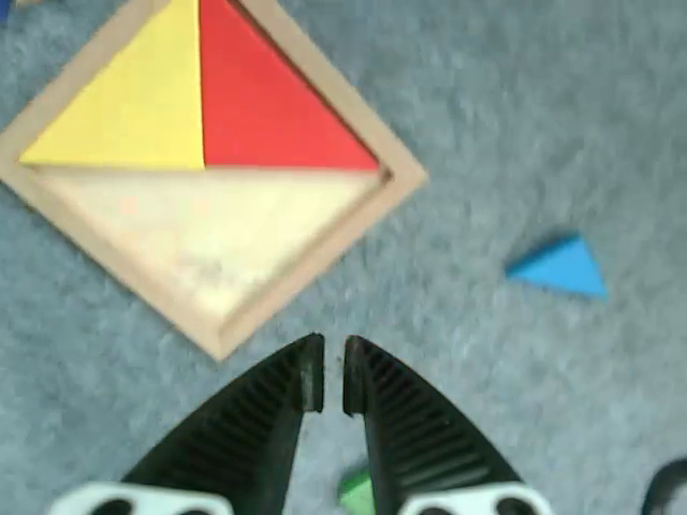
Quick one: depth of pixel <550, 498>? Report lengths in cm. Roughly is fine.
=> 25
Tell me the distance from the viewpoint to pixel <309, 28>. Report lengths in cm. Roughly is fine.
=> 18
how far away is pixel <669, 356> from the camera in this shot
Report lengths in cm. Roughly is fine.
=> 23
How far is pixel <669, 356> from pixel <309, 28>? Report lengths in cm. Roughly is fine.
=> 22
distance camera pixel <516, 294>
Report lengths in cm. Roughly is fine.
=> 22
